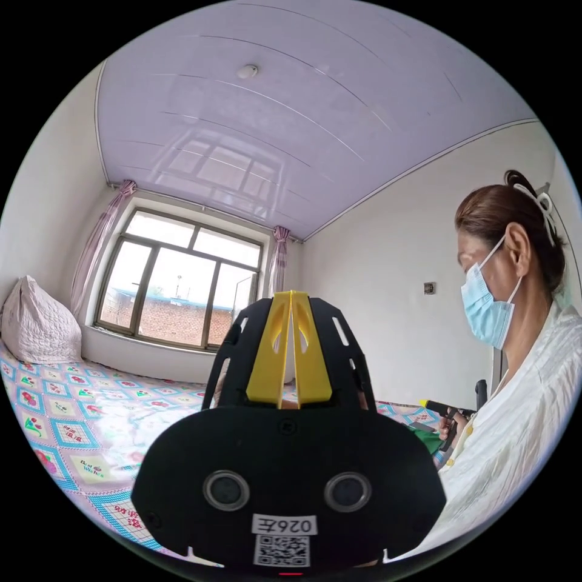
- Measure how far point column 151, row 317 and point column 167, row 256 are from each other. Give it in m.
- The 3D distance between point column 151, row 317 and point column 167, row 256 comes to 0.916 m.
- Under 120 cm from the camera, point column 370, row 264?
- no
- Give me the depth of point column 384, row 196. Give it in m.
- The depth of point column 384, row 196 is 1.908 m.
